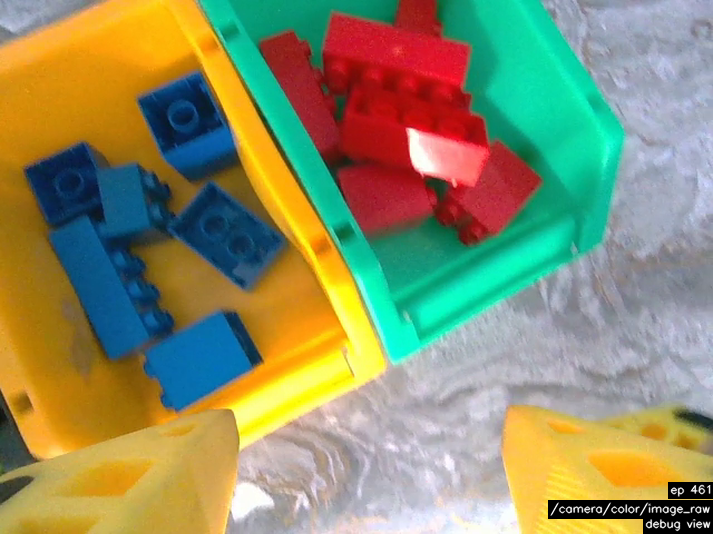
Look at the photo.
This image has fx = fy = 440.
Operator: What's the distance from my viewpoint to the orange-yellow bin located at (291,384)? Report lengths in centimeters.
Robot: About 18.7 cm from the camera.
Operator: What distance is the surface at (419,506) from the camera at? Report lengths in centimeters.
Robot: About 22.5 cm.
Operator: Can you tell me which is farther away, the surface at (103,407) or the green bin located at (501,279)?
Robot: The farther one is the green bin located at (501,279).
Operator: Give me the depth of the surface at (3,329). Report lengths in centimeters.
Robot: It's about 14.8 cm away.
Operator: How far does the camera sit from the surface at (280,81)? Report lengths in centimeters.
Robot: Around 20.6 cm.
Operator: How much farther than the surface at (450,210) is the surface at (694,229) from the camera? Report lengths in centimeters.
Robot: Roughly 3.8 cm farther from the camera.
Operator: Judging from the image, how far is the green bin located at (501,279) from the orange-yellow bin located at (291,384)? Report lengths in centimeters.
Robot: Roughly 10.6 cm.
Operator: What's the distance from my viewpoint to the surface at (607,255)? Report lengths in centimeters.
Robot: 24.5 cm.
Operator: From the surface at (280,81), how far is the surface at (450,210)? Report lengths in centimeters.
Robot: I'd say 10.2 cm.
